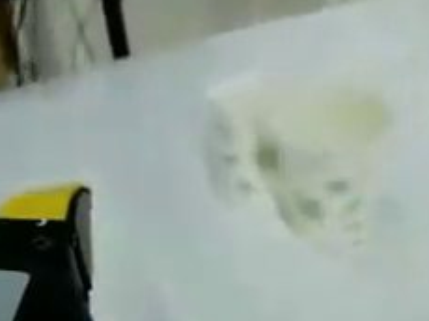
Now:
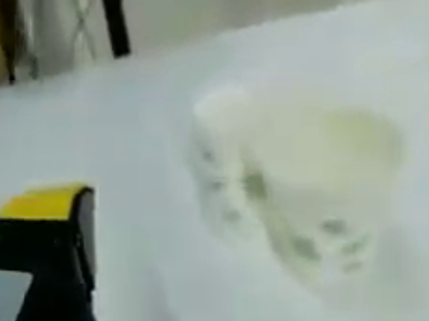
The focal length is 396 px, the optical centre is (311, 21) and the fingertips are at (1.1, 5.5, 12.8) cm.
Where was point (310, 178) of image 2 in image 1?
[314, 144]
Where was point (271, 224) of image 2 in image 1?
[280, 193]
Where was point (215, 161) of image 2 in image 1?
[229, 137]
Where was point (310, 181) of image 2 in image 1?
[318, 146]
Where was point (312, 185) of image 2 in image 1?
[319, 150]
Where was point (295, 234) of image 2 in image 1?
[303, 197]
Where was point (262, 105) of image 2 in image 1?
[270, 91]
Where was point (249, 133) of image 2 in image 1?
[261, 111]
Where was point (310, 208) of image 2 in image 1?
[317, 171]
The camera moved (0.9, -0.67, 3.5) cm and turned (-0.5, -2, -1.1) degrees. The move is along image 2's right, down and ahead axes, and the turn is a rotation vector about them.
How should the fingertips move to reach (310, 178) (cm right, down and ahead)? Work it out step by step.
In image 1: (314, 144)
Lens distortion: too large to triangulate
Depth ≈ 16.9 cm
Right of the camera ≈ -0.1 cm
Down from the camera ≈ 7.1 cm
From the fingertips = (right, down, depth) - fingertips = (-0.1, 7.1, 16.9) - (1.1, 5.5, 12.8) = (-1.2, 1.6, 4.1) cm
Between the fingers? no
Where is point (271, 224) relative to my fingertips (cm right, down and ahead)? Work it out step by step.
In image 1: (280, 193)
Lens distortion: too large to triangulate
Depth ≈ 19.9 cm
Right of the camera ≈ -2.3 cm
Down from the camera ≈ 11.4 cm
From the fingertips = (right, down, depth) - fingertips = (-2.3, 11.4, 19.9) - (1.1, 5.5, 12.8) = (-3.4, 5.9, 7.1) cm
Between the fingers? no
